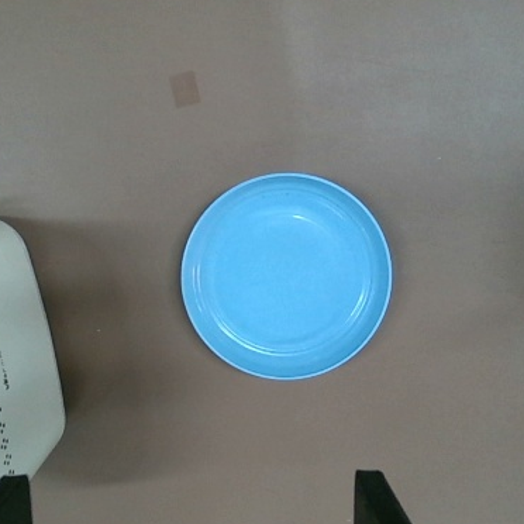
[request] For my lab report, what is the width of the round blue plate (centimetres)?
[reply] 19.8 cm
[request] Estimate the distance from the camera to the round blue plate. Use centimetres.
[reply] 53.0 cm
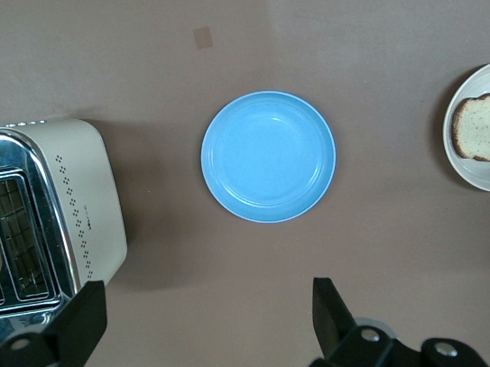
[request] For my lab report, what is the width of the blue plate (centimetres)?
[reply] 19.8 cm
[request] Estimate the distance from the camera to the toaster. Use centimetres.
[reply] 36.8 cm
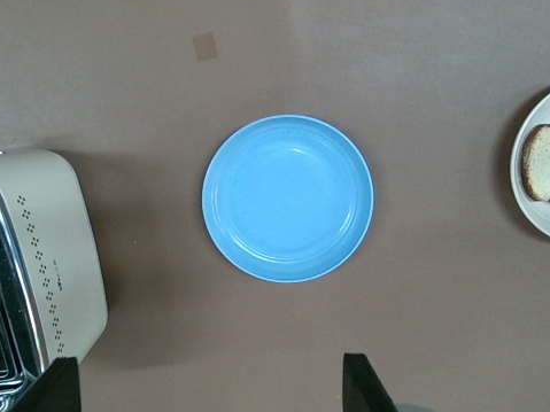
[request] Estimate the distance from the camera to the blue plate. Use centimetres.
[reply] 53.1 cm
